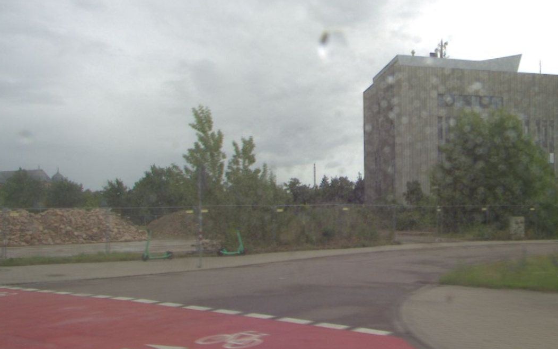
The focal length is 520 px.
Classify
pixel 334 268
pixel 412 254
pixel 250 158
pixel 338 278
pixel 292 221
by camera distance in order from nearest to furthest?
pixel 338 278 → pixel 334 268 → pixel 412 254 → pixel 250 158 → pixel 292 221

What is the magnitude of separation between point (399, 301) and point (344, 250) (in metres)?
13.7

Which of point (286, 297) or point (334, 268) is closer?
point (286, 297)

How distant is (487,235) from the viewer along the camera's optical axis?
29.2 meters

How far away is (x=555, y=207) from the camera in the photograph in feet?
98.6

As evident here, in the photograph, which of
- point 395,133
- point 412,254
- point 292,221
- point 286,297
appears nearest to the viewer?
point 286,297

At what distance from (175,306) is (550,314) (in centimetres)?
616

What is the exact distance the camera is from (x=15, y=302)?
10031 millimetres

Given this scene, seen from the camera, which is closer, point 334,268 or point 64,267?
point 334,268

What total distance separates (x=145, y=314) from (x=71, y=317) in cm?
106

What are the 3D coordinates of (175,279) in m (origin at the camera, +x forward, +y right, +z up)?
(13.20, -2.54, -2.53)

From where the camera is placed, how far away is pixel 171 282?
12.6 m

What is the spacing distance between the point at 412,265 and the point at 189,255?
9.79 metres

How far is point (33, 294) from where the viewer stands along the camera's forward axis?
36.8 ft

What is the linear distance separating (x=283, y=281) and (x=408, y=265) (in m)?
5.22

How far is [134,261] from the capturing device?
19427 millimetres

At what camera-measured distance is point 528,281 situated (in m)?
10.7

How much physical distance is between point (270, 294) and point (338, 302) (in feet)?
5.55

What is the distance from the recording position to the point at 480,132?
3399 centimetres

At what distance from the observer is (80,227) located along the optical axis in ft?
121

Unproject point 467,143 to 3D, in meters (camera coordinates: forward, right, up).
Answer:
(35.24, 13.18, 2.12)

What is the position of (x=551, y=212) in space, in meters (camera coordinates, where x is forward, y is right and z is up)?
(30.04, 16.71, -2.21)

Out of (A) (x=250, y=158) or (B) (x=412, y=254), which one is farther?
(A) (x=250, y=158)
